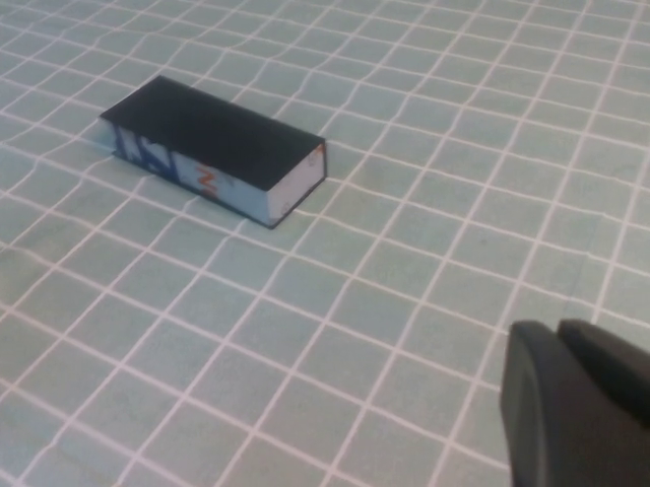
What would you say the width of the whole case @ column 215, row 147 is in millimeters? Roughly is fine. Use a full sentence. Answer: Edge to edge, the whole case @ column 215, row 147 spans 82 mm.
